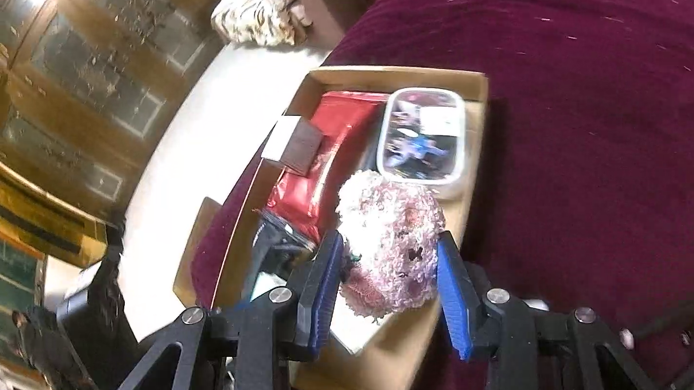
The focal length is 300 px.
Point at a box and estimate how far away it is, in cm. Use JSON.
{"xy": [390, 361], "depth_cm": 20.0}
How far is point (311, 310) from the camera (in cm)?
7.1
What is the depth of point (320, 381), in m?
0.20
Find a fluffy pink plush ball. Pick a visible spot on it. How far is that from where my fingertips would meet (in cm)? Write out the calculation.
Where the fingertips would meet: pixel (387, 243), depth ≈ 12.9 cm
Fluffy pink plush ball: pixel (390, 239), depth ≈ 10.1 cm
Forward = object depth - fingertip depth = 10.1 - 12.9 = -2.8 cm
Right of the fingertips ≈ 0.1 cm
Down from the fingertips ≈ -0.9 cm
Straight-line distance = sqrt(forward^2 + right^2 + down^2) = sqrt((-2.8)^2 + 0.1^2 + (-0.9)^2) = 2.9 cm
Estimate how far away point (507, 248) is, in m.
0.21
